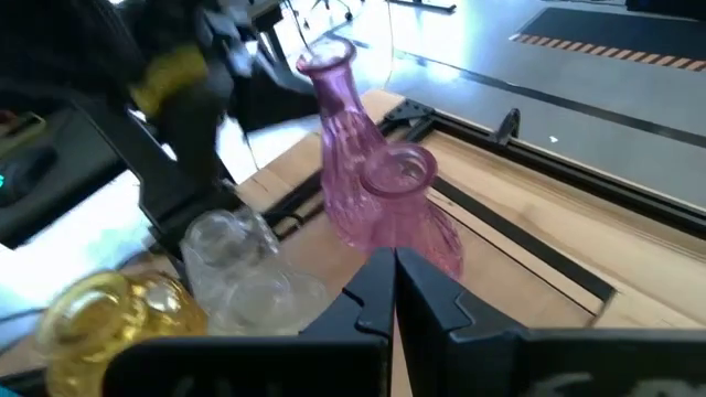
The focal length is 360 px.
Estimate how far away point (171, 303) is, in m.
0.19
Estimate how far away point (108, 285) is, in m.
0.18
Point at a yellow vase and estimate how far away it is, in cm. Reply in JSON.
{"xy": [116, 310], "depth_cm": 17.3}
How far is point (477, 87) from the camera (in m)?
2.10
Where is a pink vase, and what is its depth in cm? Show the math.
Location: (351, 137)
Edge pixels: (322, 149), (383, 137)
Size in the image = sqrt((383 - 322)**2 + (149 - 137)**2) = 62 px
Physical size ~ 4.0 cm
Distance from the camera = focal length * physical size / size in the image = 360 * 4.0 / 62 = 23.2 cm
